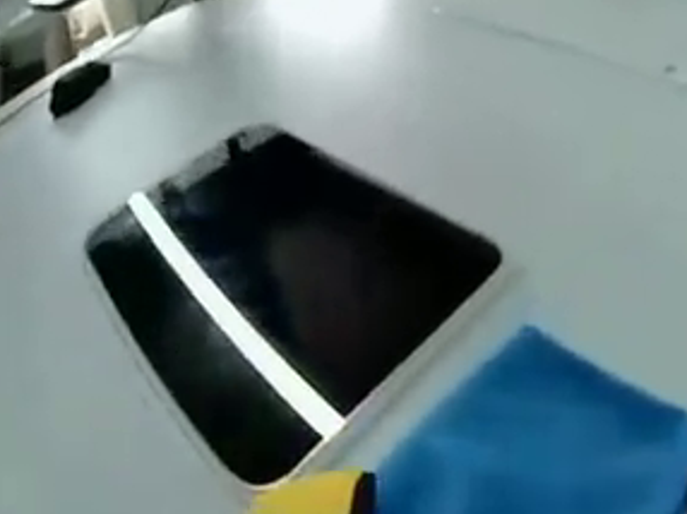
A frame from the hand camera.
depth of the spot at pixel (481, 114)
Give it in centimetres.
~33 centimetres
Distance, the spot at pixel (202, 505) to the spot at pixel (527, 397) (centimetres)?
~13 centimetres
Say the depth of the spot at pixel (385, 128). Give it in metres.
~0.34 metres
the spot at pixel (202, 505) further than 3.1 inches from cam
yes
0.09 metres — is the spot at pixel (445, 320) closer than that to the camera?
no
